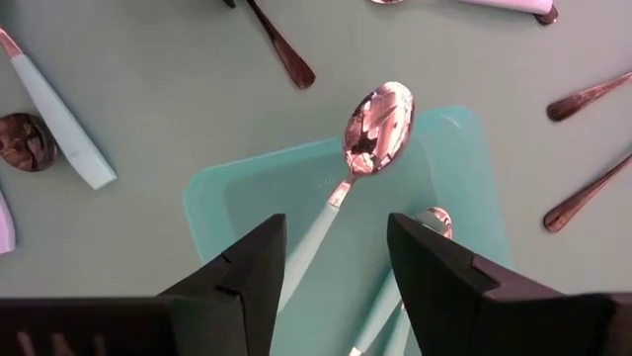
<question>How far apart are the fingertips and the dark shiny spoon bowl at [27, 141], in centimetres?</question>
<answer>25</answer>
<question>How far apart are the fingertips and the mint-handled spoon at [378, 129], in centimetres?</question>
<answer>9</answer>
